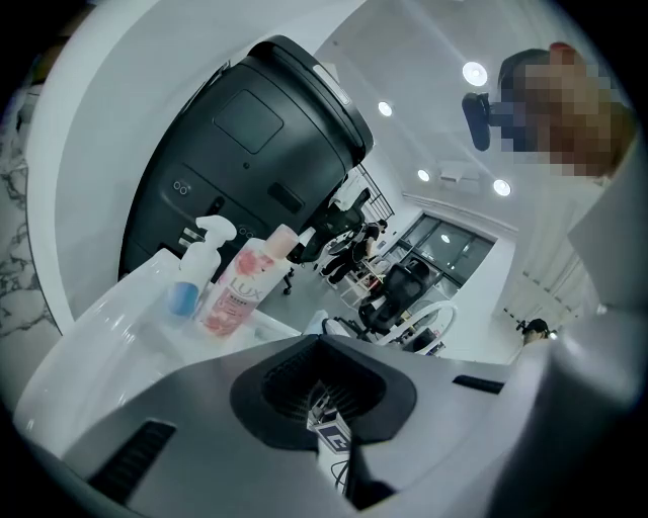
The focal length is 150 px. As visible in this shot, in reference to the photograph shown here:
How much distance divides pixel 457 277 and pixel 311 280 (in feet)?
15.00

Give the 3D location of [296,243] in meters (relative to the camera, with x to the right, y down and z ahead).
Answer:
(-0.030, -0.019, 0.178)

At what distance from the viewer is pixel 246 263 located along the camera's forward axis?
16.6cm

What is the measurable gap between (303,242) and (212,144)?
91.9 centimetres

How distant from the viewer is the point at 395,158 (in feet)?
16.12

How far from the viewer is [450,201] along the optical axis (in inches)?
174.43

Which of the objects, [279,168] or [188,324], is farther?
[279,168]

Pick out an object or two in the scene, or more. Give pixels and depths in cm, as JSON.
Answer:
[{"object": "pink LUX bottle", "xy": [236, 293], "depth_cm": 17.4}, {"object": "white spray bottle", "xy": [192, 278], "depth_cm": 15.9}]

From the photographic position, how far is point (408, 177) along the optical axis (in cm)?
529.6

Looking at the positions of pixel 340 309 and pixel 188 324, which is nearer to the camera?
pixel 188 324

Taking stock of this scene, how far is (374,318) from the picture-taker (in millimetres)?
1400

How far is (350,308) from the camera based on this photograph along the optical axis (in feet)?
8.72

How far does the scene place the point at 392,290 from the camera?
4.673 ft

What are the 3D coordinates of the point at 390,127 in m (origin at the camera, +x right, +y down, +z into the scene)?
(2.267, -4.343, 3.833)

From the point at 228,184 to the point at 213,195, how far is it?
0.173 ft

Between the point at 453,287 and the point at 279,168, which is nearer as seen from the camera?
the point at 279,168

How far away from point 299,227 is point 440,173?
593.6 cm

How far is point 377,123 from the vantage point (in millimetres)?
4017
